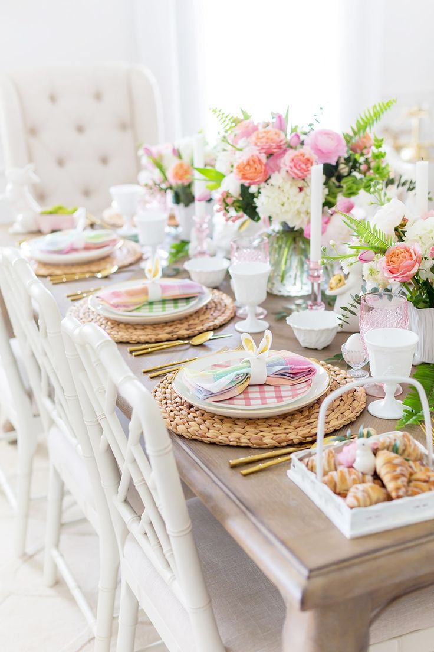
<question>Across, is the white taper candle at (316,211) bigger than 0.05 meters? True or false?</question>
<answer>False.</answer>
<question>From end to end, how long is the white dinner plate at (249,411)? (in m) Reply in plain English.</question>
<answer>Best guess, 0.25 meters.</answer>
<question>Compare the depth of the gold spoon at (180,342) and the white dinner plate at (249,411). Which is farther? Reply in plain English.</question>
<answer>I think the gold spoon.</answer>
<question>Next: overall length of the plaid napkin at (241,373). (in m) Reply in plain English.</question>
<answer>It comes to about 0.22 meters.</answer>
